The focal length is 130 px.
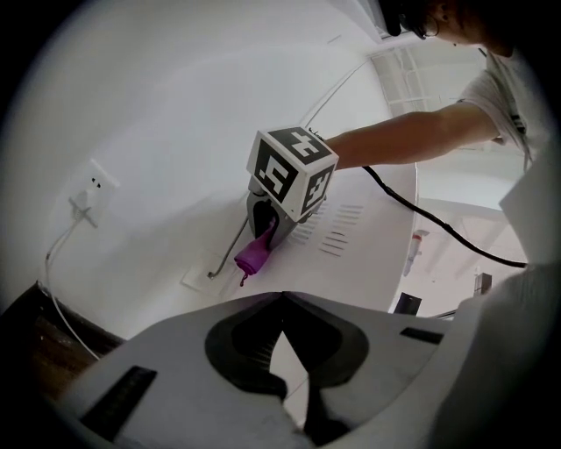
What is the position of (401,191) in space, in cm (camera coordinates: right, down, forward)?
(23.3, -6.6, 20.2)

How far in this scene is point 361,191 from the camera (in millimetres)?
264

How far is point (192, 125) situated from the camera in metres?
0.19

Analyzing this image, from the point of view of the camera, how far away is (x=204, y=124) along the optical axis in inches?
8.01

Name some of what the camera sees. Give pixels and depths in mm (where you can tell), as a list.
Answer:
- cloth (254, 253): 226 mm
- wall socket (88, 205)

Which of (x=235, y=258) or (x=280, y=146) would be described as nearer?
(x=280, y=146)

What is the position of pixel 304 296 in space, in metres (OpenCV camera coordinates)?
(0.018, 0.055, 0.094)

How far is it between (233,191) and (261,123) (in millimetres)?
187

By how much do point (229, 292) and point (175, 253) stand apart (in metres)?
0.15

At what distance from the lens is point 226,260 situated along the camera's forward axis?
0.28 metres

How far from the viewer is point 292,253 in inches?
10.87

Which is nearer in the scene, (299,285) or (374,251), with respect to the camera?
(374,251)

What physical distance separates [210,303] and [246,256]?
0.18 metres

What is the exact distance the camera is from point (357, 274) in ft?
0.57

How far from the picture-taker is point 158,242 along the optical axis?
194mm

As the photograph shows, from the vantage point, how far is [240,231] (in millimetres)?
291

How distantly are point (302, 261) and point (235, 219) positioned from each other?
0.551 ft

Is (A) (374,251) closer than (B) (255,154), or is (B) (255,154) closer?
(B) (255,154)
